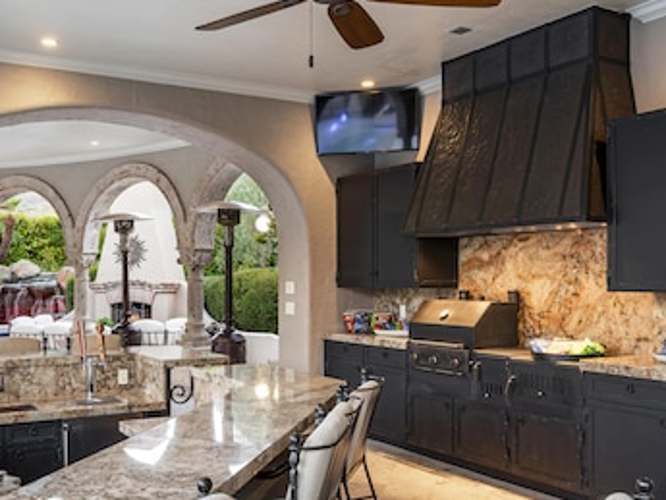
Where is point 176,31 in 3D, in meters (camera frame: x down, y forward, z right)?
(-1.56, 5.23, -1.13)

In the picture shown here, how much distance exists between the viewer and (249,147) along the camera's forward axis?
674cm

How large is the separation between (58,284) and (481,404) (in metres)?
12.7

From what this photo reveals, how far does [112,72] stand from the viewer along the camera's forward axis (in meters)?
6.06

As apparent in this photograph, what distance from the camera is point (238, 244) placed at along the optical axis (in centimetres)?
1762

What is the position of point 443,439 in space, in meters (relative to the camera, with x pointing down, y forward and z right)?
(1.49, 5.71, 0.86)

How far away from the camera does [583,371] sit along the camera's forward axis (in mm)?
4668

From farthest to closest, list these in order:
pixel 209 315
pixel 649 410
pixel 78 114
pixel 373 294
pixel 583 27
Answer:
pixel 209 315
pixel 373 294
pixel 78 114
pixel 583 27
pixel 649 410

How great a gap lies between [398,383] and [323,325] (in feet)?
4.01

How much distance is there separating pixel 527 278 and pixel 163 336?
717cm

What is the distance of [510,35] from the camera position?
5563 millimetres

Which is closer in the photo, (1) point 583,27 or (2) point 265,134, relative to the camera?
(1) point 583,27

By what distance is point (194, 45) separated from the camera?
5528 millimetres

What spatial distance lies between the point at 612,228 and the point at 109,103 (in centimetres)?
405

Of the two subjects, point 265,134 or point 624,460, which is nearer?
point 624,460

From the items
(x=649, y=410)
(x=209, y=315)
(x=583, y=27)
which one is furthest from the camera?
(x=209, y=315)

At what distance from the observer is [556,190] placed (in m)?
4.99

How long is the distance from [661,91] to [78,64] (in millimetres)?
4357

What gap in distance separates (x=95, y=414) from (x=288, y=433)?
205cm

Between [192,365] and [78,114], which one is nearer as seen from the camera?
[192,365]

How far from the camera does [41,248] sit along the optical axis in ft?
57.9

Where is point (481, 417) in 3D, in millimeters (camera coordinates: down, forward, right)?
(1242, 5371, 1091)

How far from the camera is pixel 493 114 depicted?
5.71m
